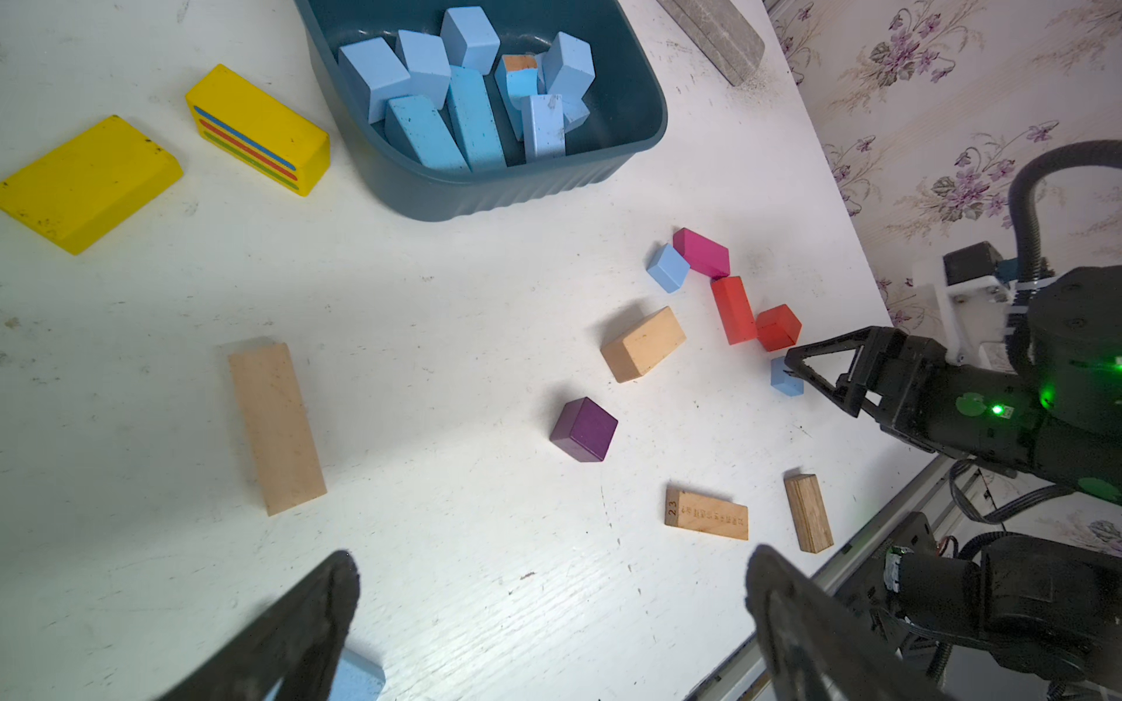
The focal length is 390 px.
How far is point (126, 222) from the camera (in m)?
0.194
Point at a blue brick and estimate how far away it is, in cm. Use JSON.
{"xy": [469, 103], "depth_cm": 28.7}
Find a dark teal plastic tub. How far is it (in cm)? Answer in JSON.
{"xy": [625, 127], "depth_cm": 34.8}
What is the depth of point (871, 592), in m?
0.377
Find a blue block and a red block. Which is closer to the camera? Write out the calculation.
Blue block: pixel (469, 35), depth ≈ 28.2 cm
Red block: pixel (730, 295), depth ≈ 37.9 cm
Compare the depths: 28.2 < 37.9
Closer to the camera: blue block
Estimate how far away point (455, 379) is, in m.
0.250
